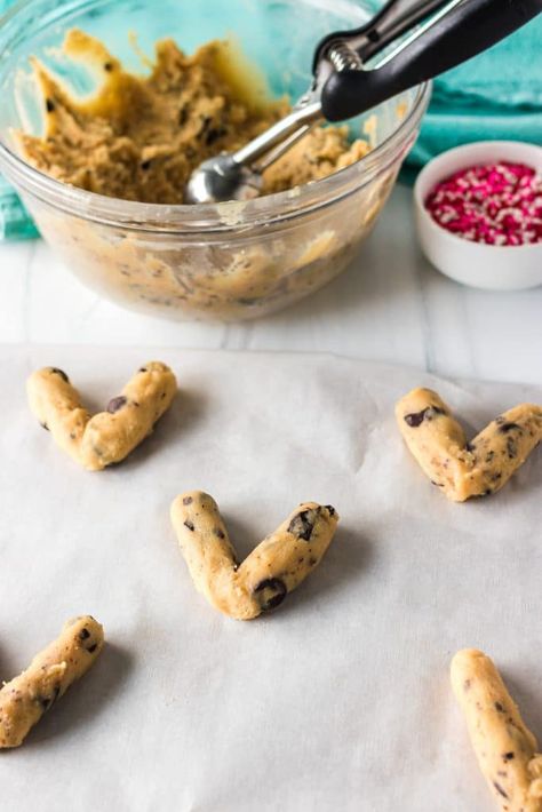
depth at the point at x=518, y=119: 28.7 in
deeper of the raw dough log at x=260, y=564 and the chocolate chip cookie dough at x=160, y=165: the chocolate chip cookie dough
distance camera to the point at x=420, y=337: 27.0 in
